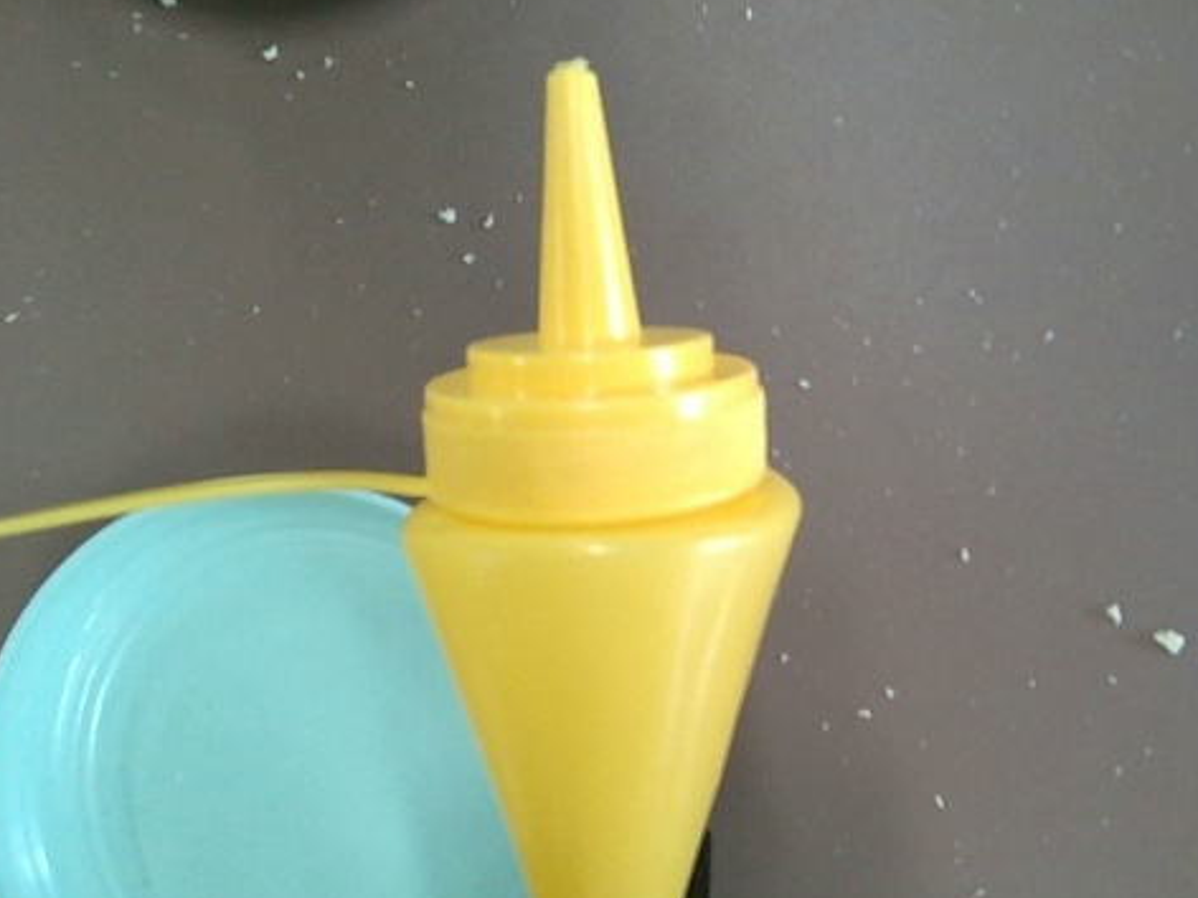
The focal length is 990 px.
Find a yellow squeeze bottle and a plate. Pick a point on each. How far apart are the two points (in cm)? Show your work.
Yellow squeeze bottle: at (600, 533), depth ~ 9.4 cm
Plate: at (234, 792), depth ~ 31.1 cm
Offset across the image ~ 16.5 cm
Depth offset = 31.1 - 9.4 = 21.7 cm
Total distance = sqrt(offset across the image**2 + depth offset**2) = sqrt(16.5**2 + 21.7**2) = 27.3 cm
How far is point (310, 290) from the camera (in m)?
0.305
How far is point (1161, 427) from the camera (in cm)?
28.3
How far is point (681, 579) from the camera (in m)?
0.095
